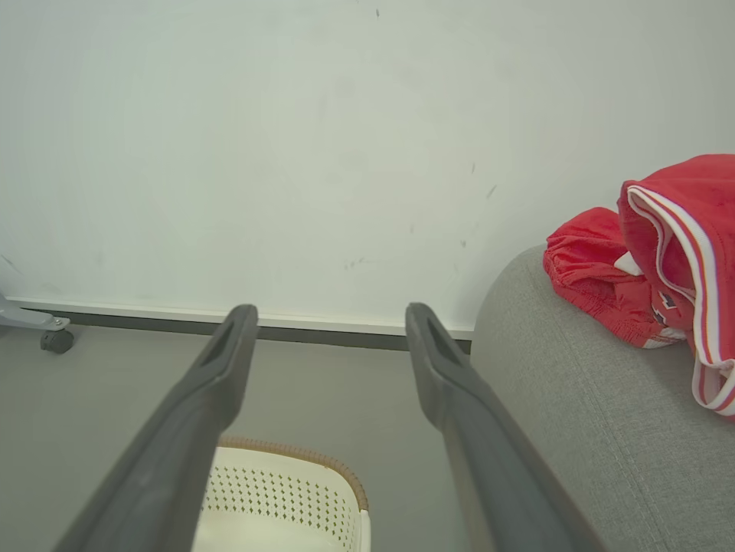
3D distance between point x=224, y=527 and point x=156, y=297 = 50.9 centimetres.
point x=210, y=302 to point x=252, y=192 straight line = 27.6 centimetres.
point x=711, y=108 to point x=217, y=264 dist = 80.9 centimetres.
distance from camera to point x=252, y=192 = 64.9 centimetres.
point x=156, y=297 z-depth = 79.2 centimetres.
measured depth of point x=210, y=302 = 77.8 centimetres.
